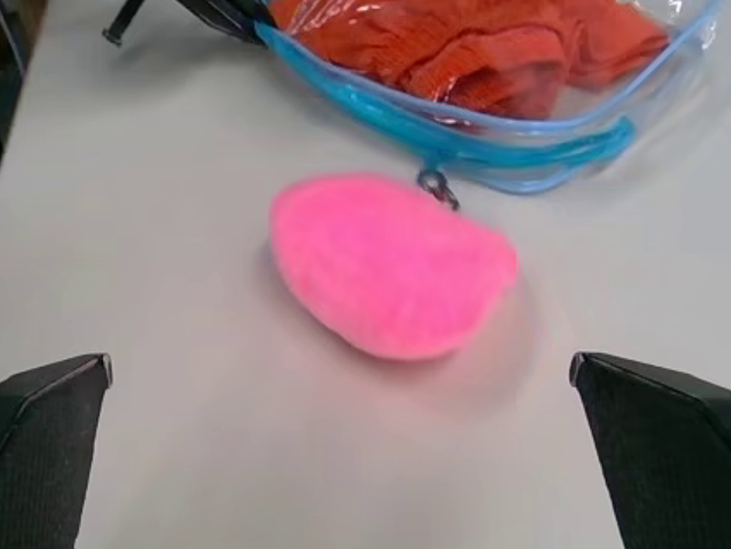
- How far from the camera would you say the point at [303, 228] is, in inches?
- About 11 in.
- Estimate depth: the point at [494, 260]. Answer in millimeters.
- About 272 mm.
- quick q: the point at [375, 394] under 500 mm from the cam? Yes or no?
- Yes.
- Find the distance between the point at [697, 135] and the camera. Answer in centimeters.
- About 38 cm.
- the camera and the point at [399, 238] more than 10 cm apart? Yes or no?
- Yes.
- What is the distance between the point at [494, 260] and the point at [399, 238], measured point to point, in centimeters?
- About 4 cm.
